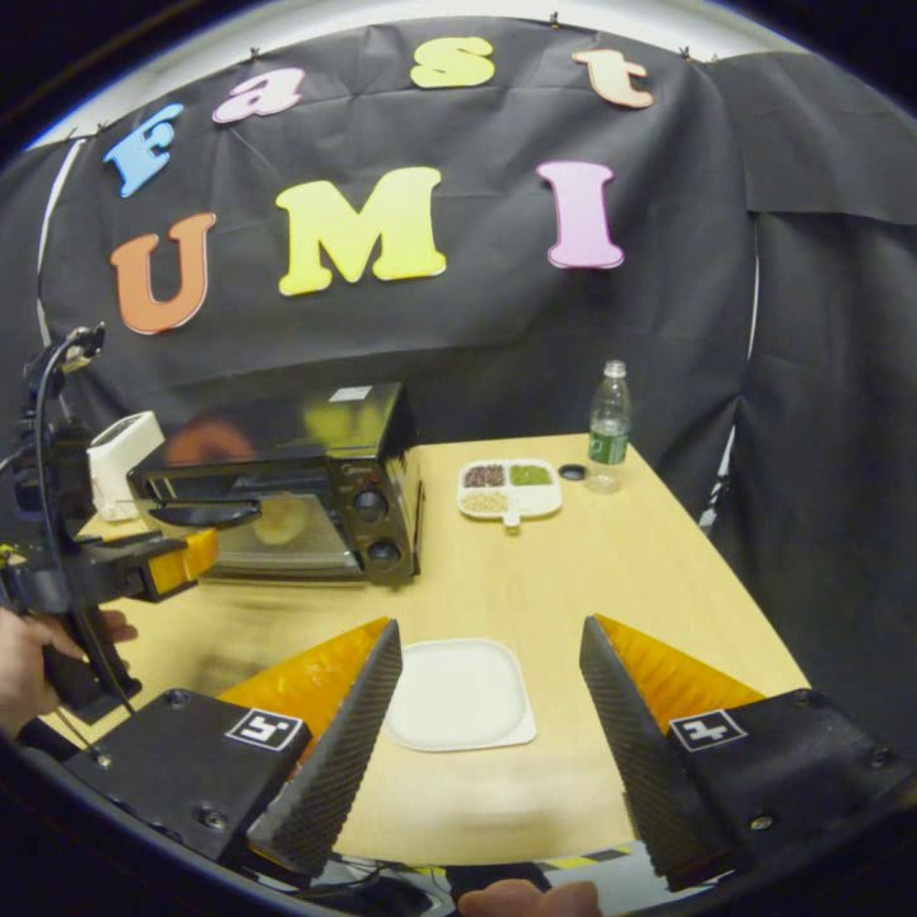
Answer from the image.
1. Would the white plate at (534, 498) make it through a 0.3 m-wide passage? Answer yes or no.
yes
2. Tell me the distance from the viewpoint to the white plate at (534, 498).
around 23.3 in
